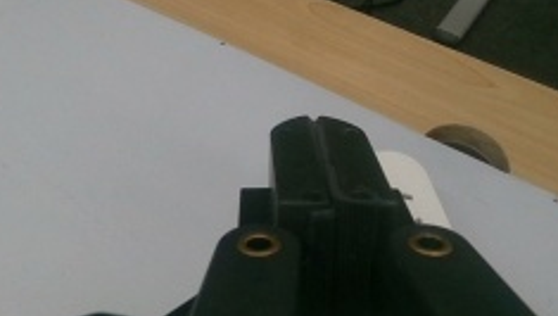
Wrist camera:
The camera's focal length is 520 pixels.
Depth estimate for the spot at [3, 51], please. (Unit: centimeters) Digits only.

28.9

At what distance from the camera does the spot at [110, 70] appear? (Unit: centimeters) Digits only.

28.4

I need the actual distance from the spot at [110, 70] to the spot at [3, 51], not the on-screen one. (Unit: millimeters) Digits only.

66

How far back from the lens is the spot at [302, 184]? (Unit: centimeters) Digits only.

8.0

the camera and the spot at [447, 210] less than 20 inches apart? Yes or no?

yes

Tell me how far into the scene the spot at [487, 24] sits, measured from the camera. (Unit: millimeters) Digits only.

1309

